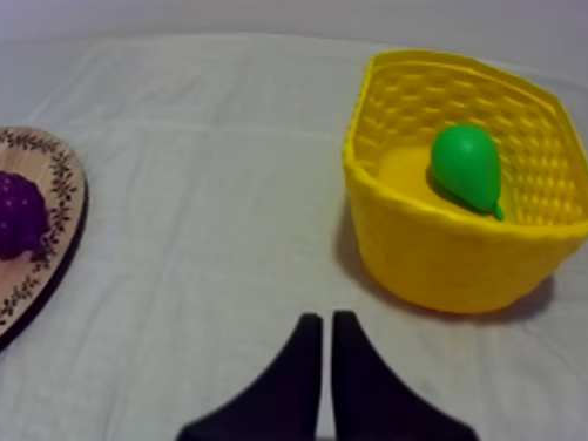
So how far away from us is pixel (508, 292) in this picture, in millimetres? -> 277 mm from the camera.
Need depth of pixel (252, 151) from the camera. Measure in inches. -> It's roughly 17 in from the lens.
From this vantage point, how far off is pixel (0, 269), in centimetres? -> Somewhere near 30 cm.
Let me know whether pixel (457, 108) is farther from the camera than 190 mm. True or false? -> true
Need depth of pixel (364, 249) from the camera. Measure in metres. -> It's roughly 0.31 m from the lens.
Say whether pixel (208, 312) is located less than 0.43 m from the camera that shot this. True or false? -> true
